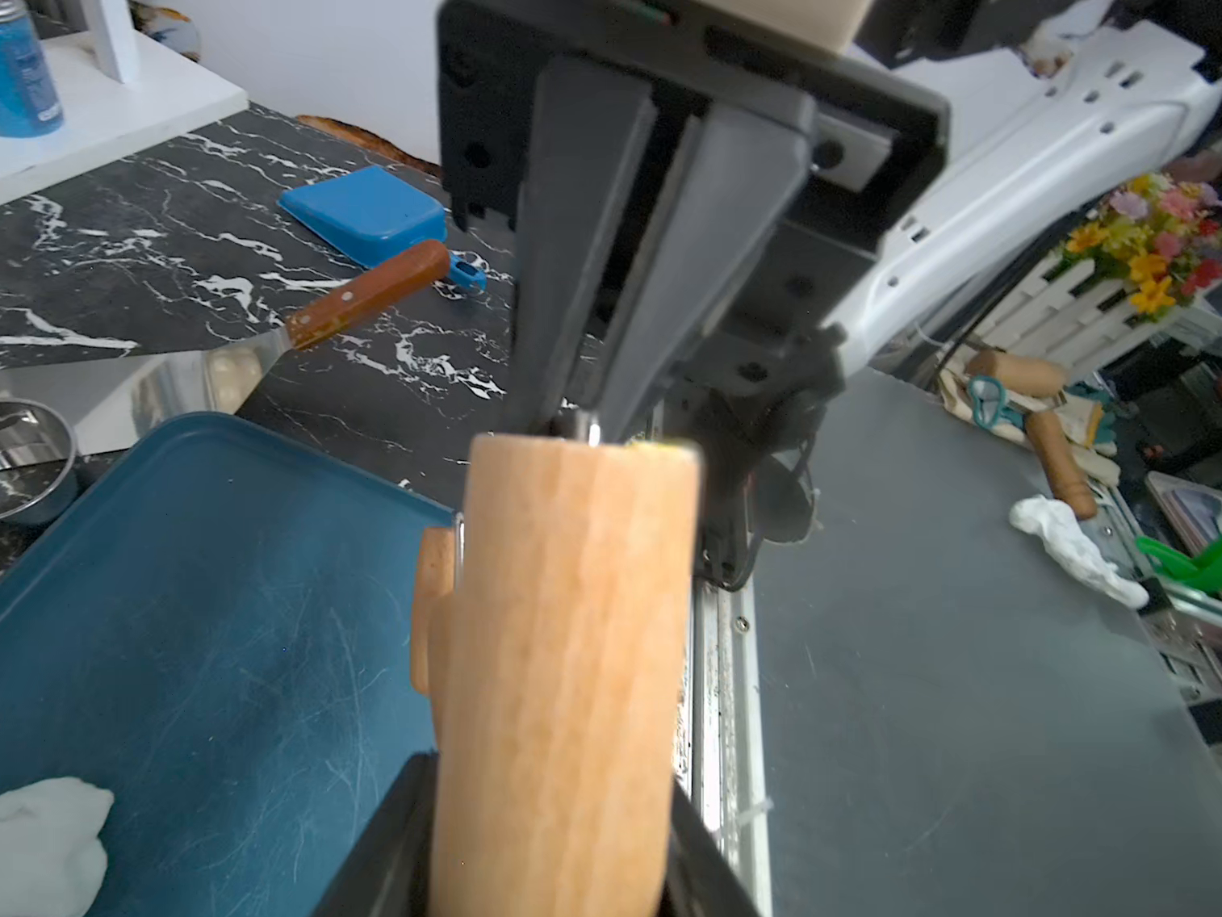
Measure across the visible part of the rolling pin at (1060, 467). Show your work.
Real span ≈ 11.9 cm
Edge pixels: (1035, 412), (1085, 520)
Span in the image = √((1085 − 1035)² + (520 − 412)²) = 119 px
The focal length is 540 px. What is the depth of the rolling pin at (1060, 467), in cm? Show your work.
Depth = focal length × real span ÷ span in the image = 540 × 11.9 ÷ 119 = 54.0 cm
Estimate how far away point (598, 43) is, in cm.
8.8
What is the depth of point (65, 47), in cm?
50.7
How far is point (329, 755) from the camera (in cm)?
26.0
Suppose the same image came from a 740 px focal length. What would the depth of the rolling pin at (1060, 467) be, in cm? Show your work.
Depth = focal length × real span ÷ span in the image = 740 × 11.9 ÷ 119 = 74.0 cm
